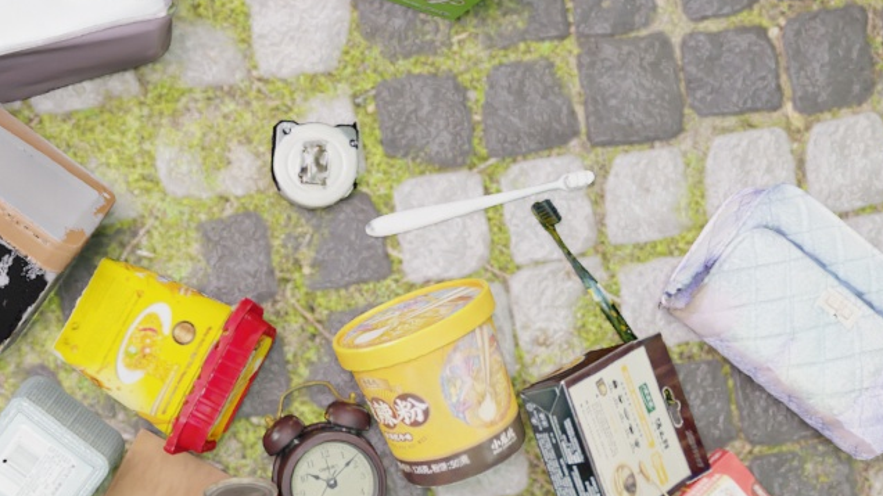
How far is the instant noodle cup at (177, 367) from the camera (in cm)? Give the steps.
Opposite edges: (76, 302), (246, 393)
Physical size across the view ≈ 13.4 cm
Size in pixels = √((246 − 76)² + (393 − 302)²) = 193 px
Focal length ≈ 1270 px
Distance from the camera = focal length × physical size / size in pixels = 1270 × 13.4 / 193 = 88.2 cm
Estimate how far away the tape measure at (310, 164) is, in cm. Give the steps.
Opposite edges: (271, 164), (361, 164)
Physical size across the view ≈ 6.7 cm
Size in pixels = 361 − 271 = 90 px
Distance from the camera = focal length × physical size / size in pixels = 1270 × 6.7 / 90 = 94.5 cm
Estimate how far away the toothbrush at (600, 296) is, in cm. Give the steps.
Opposite edges: (532, 204), (678, 387)
Physical size across the view ≈ 17.8 cm
Size in pixels = √((678 − 532)² + (387 − 204)²) = 234 px
Distance from the camera = focal length × physical size / size in pixels = 1270 × 17.8 / 234 = 96.6 cm
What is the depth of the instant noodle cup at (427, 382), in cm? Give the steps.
Opposite edges: (402, 295), (478, 474)
Physical size across the view ≈ 13.8 cm
Size in pixels = √((478 − 402)² + (474 − 295)²) = 194 px
Distance from the camera = focal length × physical size / size in pixels = 1270 × 13.8 / 194 = 90.3 cm
